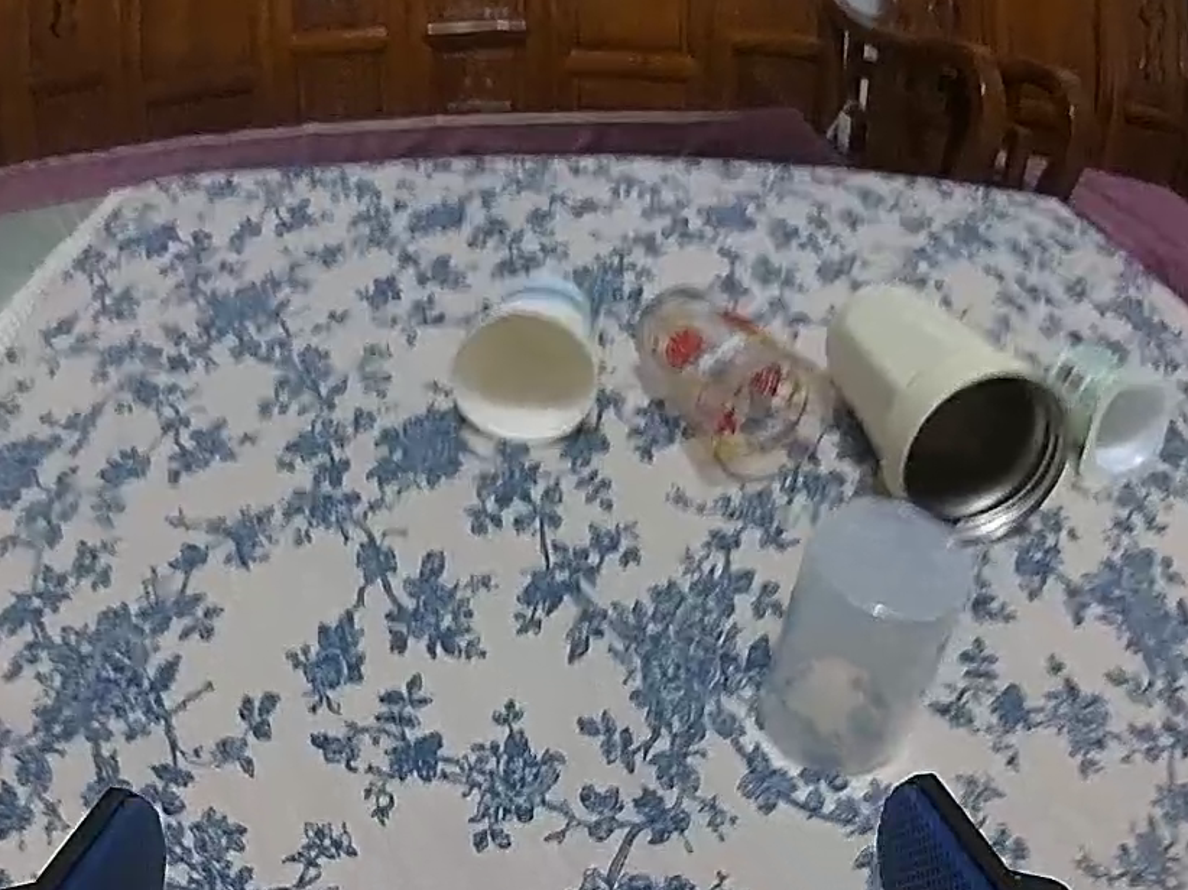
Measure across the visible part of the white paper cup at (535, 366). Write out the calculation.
True span: about 6.8 cm
Endpoints: (482, 319), (588, 413)
Apparent span = sqrt((588 - 482)^2 + (413 - 319)^2) = 142 px
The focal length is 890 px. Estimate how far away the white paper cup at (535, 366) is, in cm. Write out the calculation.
Distance = focal length * true span / apparent span = 890 * 6.8 / 142 = 42.6 cm
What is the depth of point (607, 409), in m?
0.464
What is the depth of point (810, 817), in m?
0.283
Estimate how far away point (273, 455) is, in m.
0.434
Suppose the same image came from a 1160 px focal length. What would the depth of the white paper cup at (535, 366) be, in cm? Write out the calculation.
Distance = focal length * true span / apparent span = 1160 * 6.8 / 142 = 55.5 cm
